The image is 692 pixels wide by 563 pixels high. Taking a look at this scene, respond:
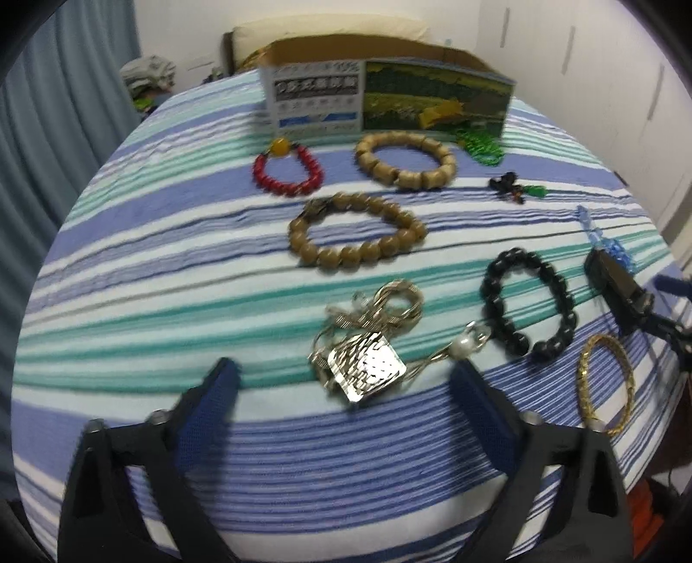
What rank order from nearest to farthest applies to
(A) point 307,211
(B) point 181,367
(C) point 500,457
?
(C) point 500,457, (B) point 181,367, (A) point 307,211

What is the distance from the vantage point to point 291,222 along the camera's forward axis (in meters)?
0.155

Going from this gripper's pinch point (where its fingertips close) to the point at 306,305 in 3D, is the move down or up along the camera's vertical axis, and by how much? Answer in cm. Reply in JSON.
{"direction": "up", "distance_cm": 2.6}

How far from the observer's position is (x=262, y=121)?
265 mm

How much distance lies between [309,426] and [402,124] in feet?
0.908

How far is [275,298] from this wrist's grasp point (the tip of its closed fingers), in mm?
45

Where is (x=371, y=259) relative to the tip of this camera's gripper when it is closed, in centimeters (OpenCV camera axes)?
(1.5, -5.0, 1.5)

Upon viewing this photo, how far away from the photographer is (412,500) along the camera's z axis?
80 millimetres

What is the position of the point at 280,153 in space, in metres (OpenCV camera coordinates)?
(-0.056, -0.118, 0.212)

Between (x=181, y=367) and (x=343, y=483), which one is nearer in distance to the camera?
(x=343, y=483)

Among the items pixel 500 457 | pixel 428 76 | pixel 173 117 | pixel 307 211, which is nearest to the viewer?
pixel 500 457

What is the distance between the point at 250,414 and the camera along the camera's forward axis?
10.2 cm

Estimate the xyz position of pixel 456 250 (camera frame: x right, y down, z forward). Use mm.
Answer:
(68, -22, 152)

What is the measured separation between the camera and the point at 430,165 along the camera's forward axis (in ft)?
0.678

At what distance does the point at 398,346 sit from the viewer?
0.120m

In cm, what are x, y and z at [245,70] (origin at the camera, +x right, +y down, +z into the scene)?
(-72.6, -158.4, 138.1)

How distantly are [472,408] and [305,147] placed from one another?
224 mm

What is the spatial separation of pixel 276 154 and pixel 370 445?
0.748 ft

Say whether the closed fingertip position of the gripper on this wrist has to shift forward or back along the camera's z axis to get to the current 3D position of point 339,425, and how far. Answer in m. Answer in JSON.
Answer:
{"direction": "back", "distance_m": 0.030}

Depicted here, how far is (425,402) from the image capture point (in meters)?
0.104

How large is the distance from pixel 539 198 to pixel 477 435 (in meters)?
0.221

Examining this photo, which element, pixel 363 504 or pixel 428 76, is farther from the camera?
pixel 428 76

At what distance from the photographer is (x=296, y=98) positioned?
198 mm

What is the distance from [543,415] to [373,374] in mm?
94

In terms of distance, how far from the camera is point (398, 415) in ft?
0.334
